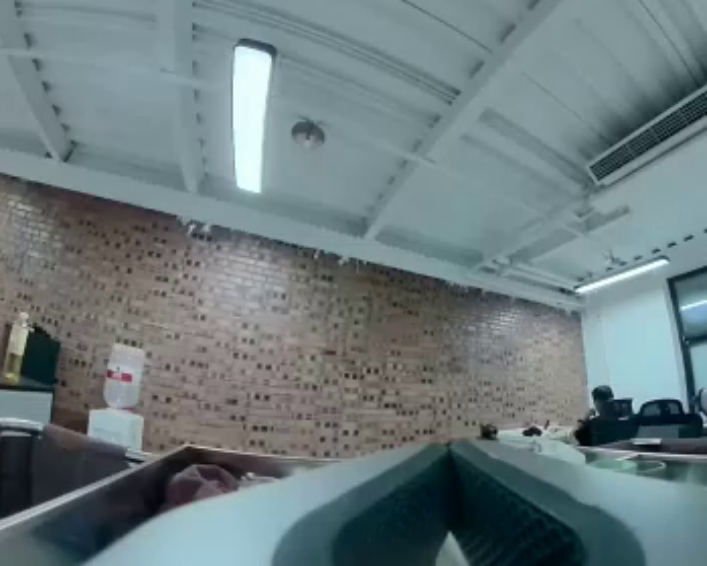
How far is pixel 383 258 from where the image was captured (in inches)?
148.14

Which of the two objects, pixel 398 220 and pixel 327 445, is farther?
pixel 398 220

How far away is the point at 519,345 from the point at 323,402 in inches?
107.41

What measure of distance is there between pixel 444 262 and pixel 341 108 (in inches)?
91.80

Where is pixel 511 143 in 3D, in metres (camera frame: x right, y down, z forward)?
(1.305, -1.256, 2.270)

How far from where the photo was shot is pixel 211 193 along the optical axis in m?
3.588

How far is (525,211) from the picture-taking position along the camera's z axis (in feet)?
10.118

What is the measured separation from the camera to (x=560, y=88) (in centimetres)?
164.7

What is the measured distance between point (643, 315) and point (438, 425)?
12.267 ft

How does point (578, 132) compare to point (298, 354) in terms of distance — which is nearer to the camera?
point (578, 132)

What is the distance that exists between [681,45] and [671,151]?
0.771 metres

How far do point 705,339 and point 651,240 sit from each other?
1.791 metres

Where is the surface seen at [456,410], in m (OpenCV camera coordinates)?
(1.165, 1.552, 3.340)

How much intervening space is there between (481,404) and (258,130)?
12.012 ft

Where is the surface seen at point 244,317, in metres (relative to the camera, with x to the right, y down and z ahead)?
(-1.128, 0.345, 3.238)

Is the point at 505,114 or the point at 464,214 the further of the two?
the point at 464,214

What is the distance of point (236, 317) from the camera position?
3.224 m

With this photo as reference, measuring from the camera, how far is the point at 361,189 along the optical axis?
3.373 metres

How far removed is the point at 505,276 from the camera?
160.94 inches

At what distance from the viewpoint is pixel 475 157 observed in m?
2.541

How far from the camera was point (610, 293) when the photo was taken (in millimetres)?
3980
